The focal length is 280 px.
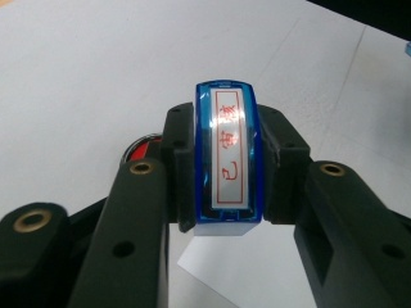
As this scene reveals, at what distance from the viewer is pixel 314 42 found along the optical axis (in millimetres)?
380

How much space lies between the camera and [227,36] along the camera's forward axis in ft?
1.167

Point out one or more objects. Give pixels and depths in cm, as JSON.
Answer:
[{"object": "blue stamp", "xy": [227, 159], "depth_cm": 9.7}]

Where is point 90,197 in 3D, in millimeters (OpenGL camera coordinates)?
(-89, -33, -215)

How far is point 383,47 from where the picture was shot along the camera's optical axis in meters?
0.402

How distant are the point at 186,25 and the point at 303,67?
15.6 centimetres

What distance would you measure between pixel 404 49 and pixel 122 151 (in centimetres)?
42.7

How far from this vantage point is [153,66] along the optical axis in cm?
30.4

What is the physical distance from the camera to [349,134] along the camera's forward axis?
0.298m

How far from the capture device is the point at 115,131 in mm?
251

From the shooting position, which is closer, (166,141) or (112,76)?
(166,141)

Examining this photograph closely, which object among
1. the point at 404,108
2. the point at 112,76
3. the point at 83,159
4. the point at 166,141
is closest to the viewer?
the point at 166,141

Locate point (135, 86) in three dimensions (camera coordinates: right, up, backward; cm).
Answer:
(-7.2, 6.9, -28.4)

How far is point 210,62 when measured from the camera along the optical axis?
1.062 ft

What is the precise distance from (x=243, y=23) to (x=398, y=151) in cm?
24.6

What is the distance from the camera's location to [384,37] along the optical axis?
41.6cm

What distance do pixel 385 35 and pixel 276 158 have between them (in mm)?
453

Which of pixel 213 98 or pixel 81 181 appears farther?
pixel 81 181
